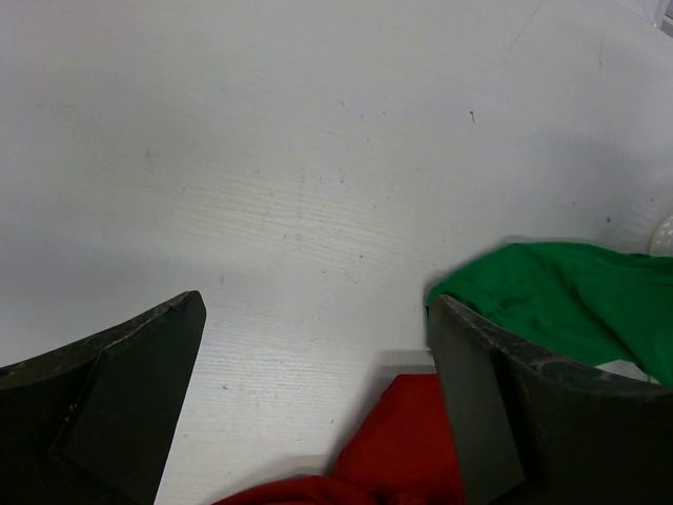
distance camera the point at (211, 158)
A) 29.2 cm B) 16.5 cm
A
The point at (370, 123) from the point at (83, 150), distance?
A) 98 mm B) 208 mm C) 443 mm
B
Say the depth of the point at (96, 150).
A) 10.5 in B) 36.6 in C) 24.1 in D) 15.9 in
A
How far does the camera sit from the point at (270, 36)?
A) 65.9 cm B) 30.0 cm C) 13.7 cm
B
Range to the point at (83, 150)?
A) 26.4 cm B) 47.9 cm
A
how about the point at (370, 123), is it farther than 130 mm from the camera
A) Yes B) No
A
